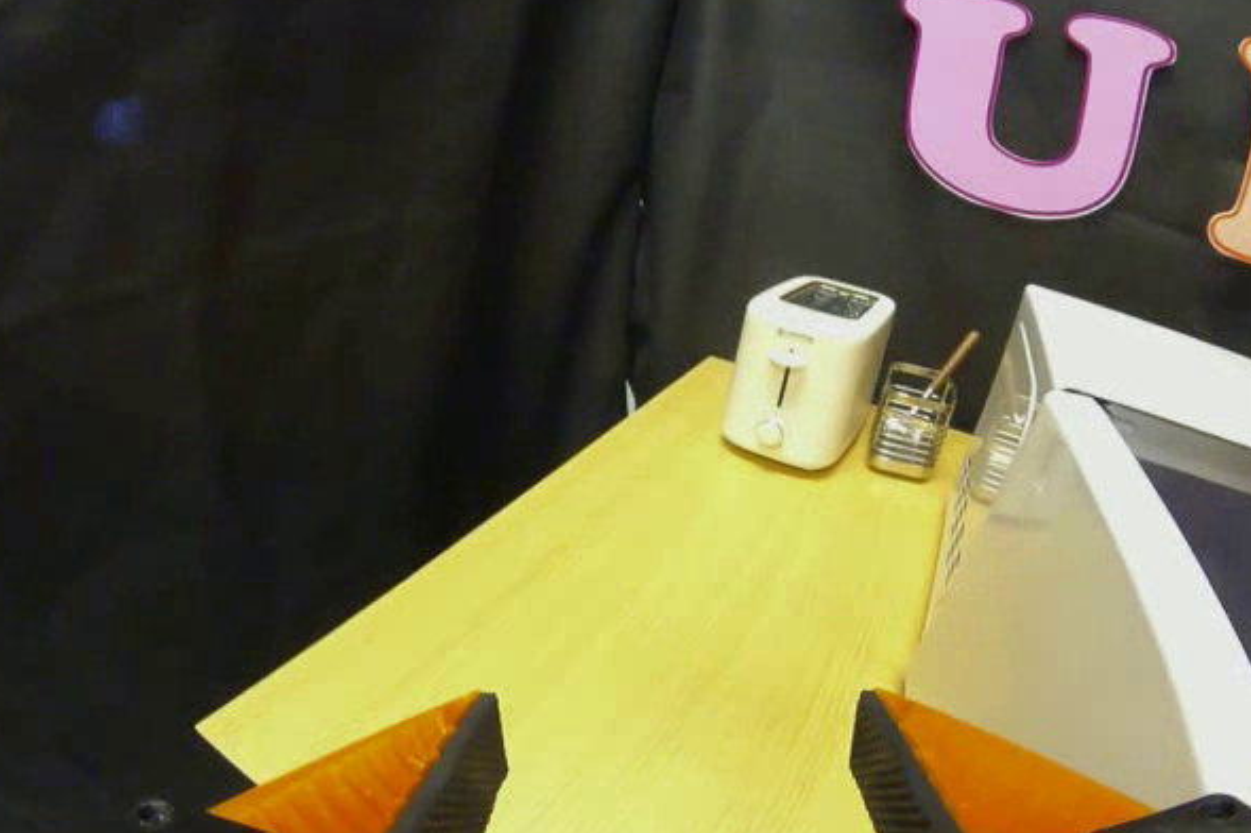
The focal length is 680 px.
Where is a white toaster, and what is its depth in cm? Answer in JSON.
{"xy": [810, 372], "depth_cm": 59.4}
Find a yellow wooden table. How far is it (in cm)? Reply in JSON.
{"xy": [642, 630], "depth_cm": 41.5}
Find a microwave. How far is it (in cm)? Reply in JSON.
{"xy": [1235, 428], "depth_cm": 27.2}
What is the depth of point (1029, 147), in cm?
65.1
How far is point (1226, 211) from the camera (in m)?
0.541
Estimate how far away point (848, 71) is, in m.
0.718
